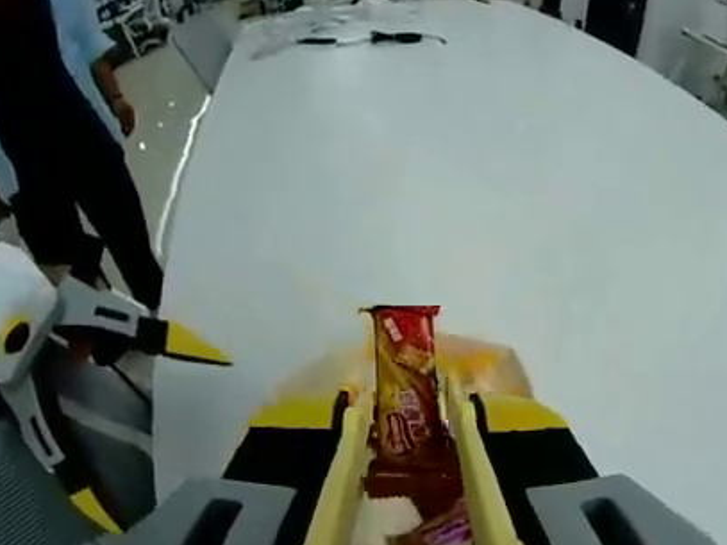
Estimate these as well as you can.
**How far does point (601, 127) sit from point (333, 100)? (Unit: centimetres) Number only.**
50.1

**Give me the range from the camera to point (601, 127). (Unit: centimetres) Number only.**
53.5

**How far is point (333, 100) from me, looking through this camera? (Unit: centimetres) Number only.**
65.6

